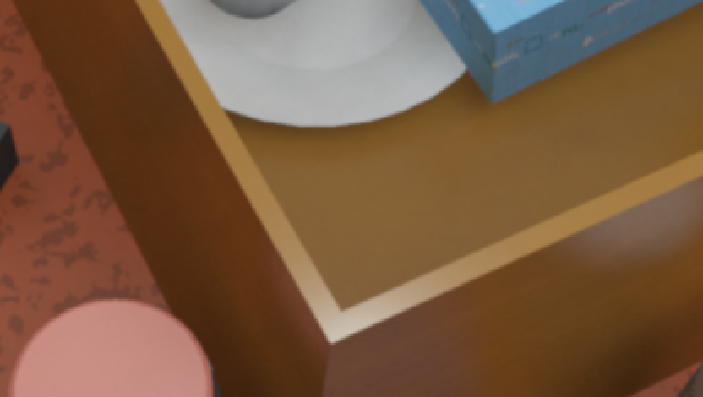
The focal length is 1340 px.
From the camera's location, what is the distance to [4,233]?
25.06 inches

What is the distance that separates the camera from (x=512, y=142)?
68.3 centimetres

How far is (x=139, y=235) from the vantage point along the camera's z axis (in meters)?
0.62

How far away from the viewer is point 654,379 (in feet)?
2.02

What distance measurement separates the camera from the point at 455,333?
1.400 ft

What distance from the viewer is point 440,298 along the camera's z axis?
15.50 inches
